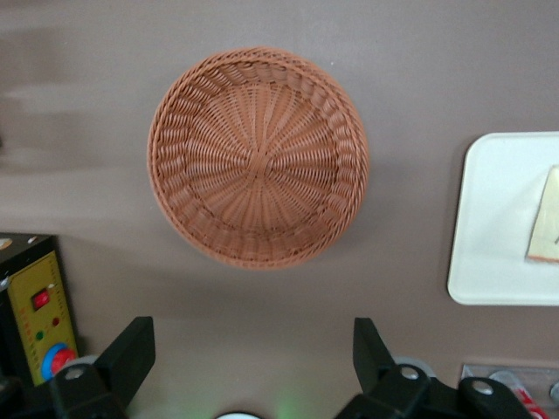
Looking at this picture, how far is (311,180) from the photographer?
0.488m

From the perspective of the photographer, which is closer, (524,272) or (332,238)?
(332,238)

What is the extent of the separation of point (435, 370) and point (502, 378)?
0.345 feet

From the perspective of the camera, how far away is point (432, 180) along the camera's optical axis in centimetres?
48.8

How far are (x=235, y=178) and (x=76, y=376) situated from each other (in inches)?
16.01

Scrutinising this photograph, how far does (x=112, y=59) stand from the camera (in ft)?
1.540

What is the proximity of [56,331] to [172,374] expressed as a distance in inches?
8.54

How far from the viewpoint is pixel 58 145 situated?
51.5 centimetres

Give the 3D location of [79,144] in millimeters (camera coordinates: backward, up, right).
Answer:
(-512, 106, -307)

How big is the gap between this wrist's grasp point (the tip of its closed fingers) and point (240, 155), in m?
0.351

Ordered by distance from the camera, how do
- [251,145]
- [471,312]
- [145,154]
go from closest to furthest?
[251,145]
[145,154]
[471,312]

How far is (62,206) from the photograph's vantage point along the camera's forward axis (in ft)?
1.797

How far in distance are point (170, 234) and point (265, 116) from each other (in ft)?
0.804

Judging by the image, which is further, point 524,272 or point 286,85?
point 524,272

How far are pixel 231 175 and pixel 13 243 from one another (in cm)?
36.4

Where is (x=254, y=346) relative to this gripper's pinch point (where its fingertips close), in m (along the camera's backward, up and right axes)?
(-0.443, -0.186, -0.037)

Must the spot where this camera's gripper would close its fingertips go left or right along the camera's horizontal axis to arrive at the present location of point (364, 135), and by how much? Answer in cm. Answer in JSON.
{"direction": "right", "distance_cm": 11.5}

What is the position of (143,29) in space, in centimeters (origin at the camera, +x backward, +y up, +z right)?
(-45.4, 24.9, -18.6)

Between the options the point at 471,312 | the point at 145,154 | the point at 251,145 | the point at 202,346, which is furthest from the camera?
the point at 202,346

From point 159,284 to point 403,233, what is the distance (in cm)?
41.1

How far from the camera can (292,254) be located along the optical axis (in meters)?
0.490

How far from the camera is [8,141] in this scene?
1.706 feet

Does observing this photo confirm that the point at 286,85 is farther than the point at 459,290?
No

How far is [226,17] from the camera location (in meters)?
0.441

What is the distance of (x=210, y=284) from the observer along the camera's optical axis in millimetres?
572

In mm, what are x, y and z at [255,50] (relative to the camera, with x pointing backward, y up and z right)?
(-400, 194, -31)

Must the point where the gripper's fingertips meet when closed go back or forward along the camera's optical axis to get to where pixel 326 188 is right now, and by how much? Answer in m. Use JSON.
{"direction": "forward", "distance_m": 0.326}
